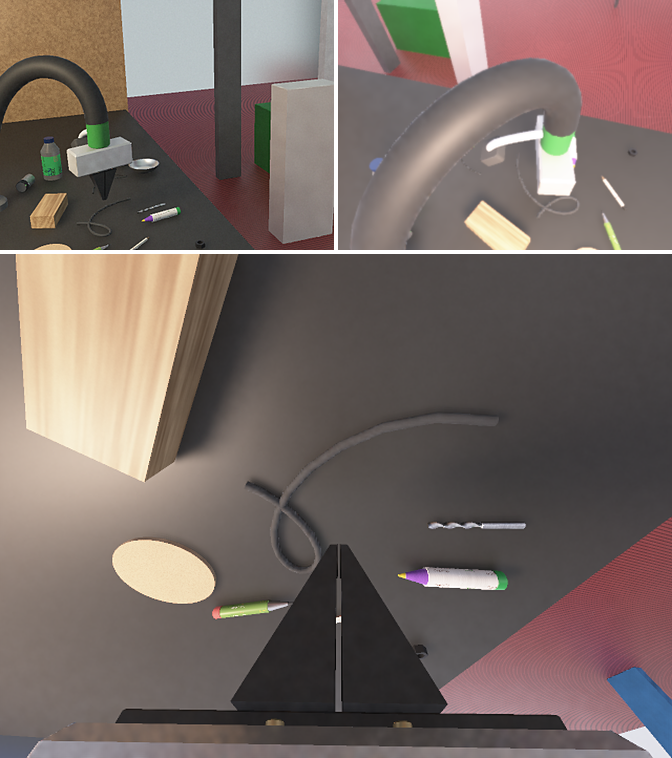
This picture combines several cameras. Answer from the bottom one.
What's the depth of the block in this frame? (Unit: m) 0.10 m.
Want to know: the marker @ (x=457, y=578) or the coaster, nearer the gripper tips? The marker.
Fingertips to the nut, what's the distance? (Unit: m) 0.26 m.
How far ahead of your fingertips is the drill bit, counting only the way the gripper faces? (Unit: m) 0.05 m.
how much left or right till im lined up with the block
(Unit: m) 0.10 m left.
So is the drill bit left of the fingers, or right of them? Right.
